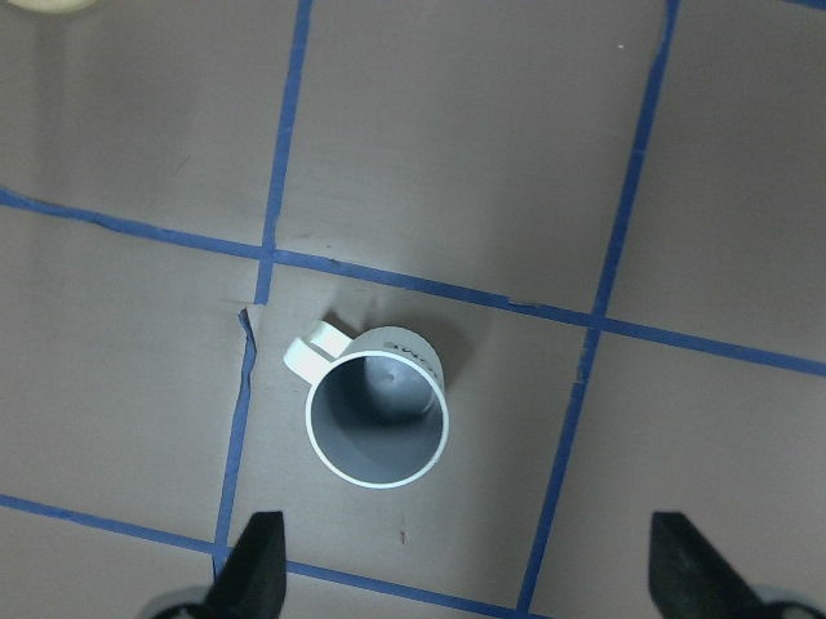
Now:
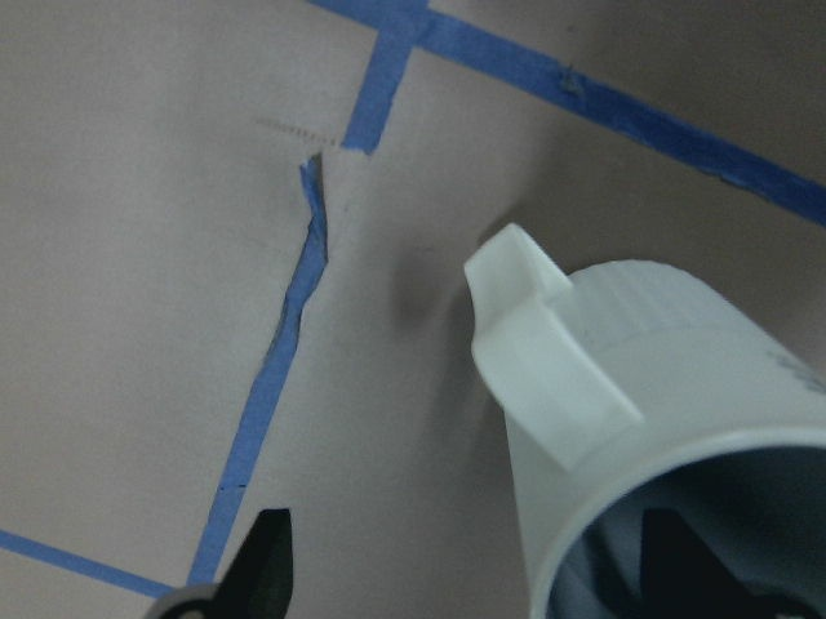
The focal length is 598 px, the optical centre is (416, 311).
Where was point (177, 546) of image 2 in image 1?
[207, 515]
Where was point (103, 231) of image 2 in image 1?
[162, 356]
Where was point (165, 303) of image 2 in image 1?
[190, 384]
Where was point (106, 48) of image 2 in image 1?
[159, 284]
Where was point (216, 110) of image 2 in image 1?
[203, 299]
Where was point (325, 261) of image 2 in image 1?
[255, 351]
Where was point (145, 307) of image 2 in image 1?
[181, 387]
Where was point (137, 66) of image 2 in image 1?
[171, 288]
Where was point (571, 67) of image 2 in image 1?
[334, 259]
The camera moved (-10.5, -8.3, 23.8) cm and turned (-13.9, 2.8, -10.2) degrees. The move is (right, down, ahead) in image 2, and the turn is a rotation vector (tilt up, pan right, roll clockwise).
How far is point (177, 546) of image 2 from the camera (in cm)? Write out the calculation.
In image 1: (207, 515)
Lens distortion: small
With the camera's turn undone = (207, 515) rotated by (13.9, -2.8, 10.2) degrees = (164, 325)
Disparity in y = 325 − 546 = -221 px
Pixels from centre = 325 − 311 = 14 px
Depth = (focal length × move down − pixels from centre × move ahead) ÷ disparity = (598 × (-8.3) − 14 × 23.8) ÷ (-221) = (-4963.4 − 333.2) ÷ (-221) = -5296.6 ÷ (-221) = 24.0 cm
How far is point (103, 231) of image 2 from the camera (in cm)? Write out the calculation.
In image 1: (162, 356)
Lens distortion: small
With the camera's turn undone = (162, 356) rotated by (13.9, -2.8, 10.2) degrees = (130, 159)
Disparity in y = 159 − 231 = -72 px
Pixels from centre = 159 − 311 = -152 px
Depth = (focal length × move down − pixels from centre × move ahead) ÷ disparity = (598 × (-8.3) − (-152) × 23.8) ÷ (-72) = (-4963.4 − (-3617.6)) ÷ (-72) = -1345.8 ÷ (-72) = 18.7 cm
